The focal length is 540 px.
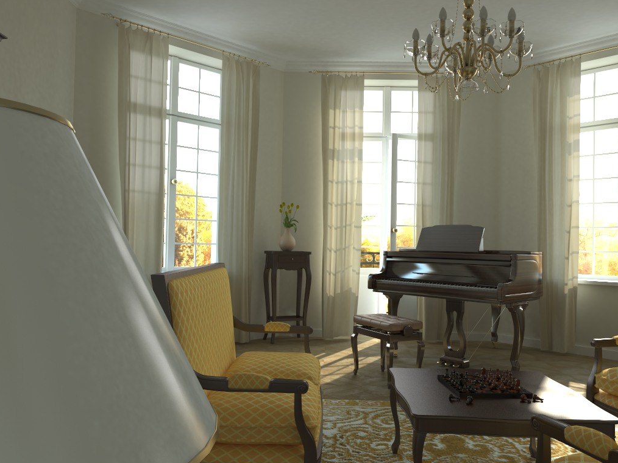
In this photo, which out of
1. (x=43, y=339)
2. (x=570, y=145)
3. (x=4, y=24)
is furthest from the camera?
(x=570, y=145)

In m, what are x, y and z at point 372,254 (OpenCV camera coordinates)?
(0.86, 0.31, 7.38)

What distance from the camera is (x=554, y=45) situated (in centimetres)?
633

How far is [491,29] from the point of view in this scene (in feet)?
9.35

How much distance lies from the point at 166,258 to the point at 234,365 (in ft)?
12.0

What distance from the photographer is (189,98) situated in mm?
6535

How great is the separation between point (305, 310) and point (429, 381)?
12.7 ft

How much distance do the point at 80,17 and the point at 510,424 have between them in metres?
5.25

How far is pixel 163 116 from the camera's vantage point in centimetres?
576

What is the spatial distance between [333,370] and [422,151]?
3145 mm

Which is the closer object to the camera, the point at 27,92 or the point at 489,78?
the point at 27,92

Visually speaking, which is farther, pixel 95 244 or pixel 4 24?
pixel 4 24

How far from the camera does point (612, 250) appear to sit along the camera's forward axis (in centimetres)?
630

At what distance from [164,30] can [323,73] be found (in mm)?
2157

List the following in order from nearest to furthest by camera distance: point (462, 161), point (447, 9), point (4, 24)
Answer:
1. point (4, 24)
2. point (447, 9)
3. point (462, 161)

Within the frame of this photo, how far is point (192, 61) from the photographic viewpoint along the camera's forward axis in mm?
6559

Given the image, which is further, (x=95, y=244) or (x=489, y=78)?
(x=489, y=78)

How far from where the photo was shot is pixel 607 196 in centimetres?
636

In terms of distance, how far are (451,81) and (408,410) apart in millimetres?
5343

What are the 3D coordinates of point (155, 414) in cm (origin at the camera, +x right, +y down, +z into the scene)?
(-7, 8, 24)

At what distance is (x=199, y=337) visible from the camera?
2359 mm

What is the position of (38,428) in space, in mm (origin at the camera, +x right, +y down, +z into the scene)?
(-98, 71, 195)

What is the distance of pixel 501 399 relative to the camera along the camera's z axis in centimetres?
257
